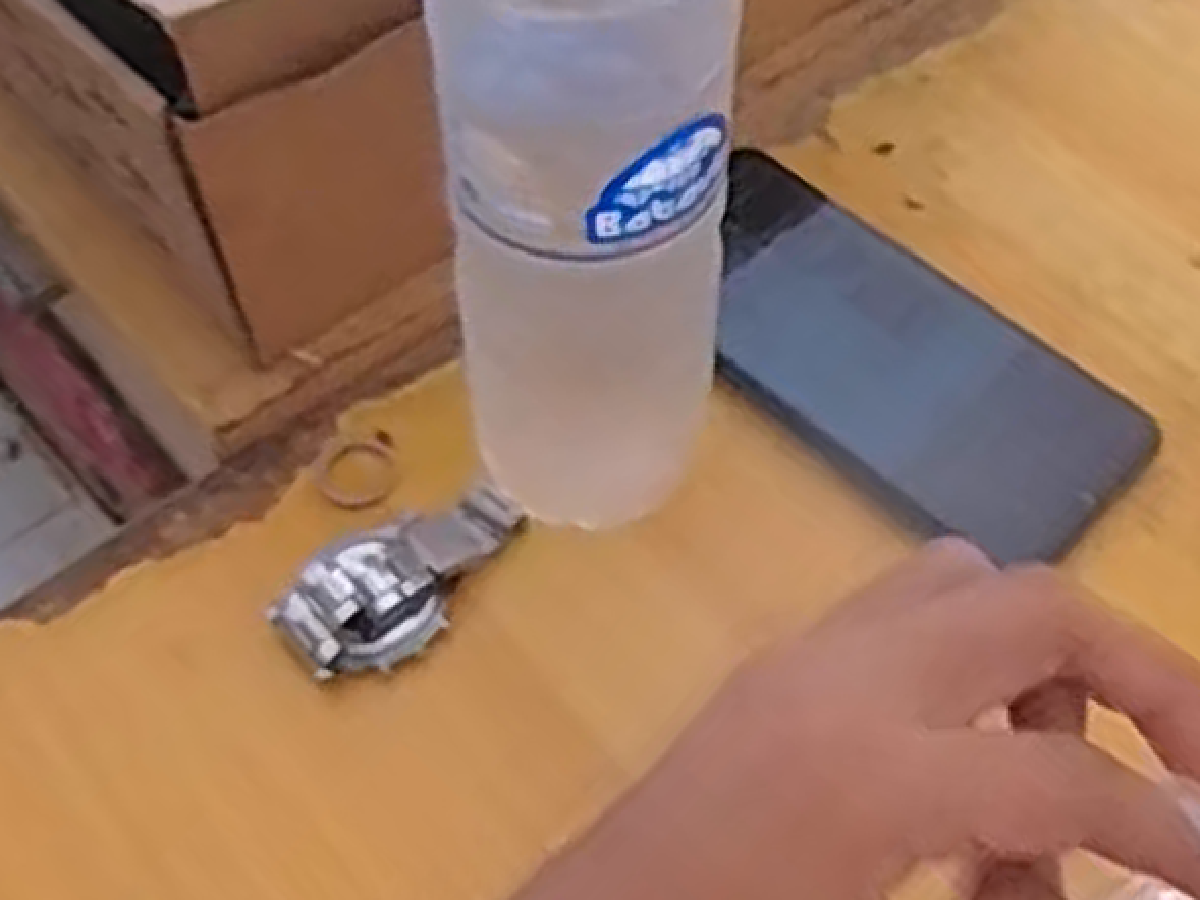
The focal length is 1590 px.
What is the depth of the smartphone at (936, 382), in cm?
46.6
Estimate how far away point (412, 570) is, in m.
0.41
